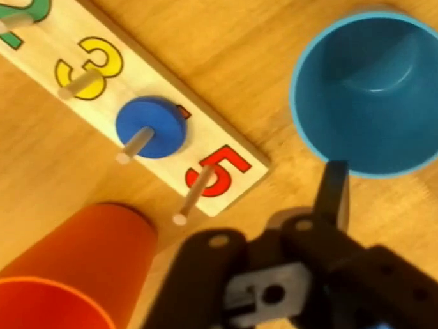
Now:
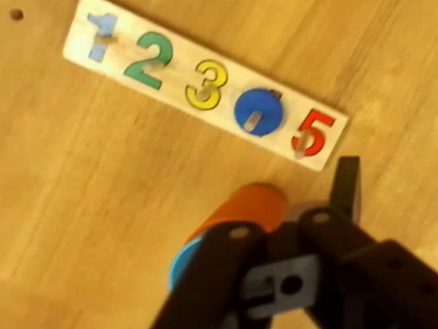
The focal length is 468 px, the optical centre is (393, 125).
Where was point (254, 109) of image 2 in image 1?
[146, 124]
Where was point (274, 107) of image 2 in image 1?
[175, 129]
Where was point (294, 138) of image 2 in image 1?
[191, 171]
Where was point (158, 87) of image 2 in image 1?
[15, 46]
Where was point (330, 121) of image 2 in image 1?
[244, 166]
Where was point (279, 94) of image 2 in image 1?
[186, 114]
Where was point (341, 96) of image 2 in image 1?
[269, 138]
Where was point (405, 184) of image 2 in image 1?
hidden
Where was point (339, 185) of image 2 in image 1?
on the gripper
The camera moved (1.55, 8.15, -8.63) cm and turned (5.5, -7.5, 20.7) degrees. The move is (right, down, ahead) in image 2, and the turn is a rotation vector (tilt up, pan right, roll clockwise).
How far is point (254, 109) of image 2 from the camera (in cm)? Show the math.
Match in image 1: (146, 124)
Lens distortion: small
Without the rotation = (146, 124) rotated by (-5.5, 7.5, -20.7) degrees = (238, 240)
Disparity in y = 240 - 109 = 131 px
Pixels from centre = 240 - 125 = 115 px
Depth = (focal length * move down - pixels from centre * move ahead) / disparity = (468 * 8.15 - 115 * (-8.63)) / 131 = (3814.2 - (-992.45)) / 131 = 4806.65 / 131 = 36.7 cm
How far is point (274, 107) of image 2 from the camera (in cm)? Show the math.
Match in image 1: (175, 129)
Lens distortion: small
Without the rotation = (175, 129) rotated by (-5.5, 7.5, -20.7) degrees = (265, 235)
Disparity in y = 235 - 107 = 128 px
Pixels from centre = 235 - 125 = 110 px
Depth = (focal length * move down - pixels from centre * move ahead) / disparity = (468 * 8.15 - 110 * (-8.63)) / 128 = (3814.2 - (-949.3)) / 128 = 4763.5 / 128 = 37.2 cm
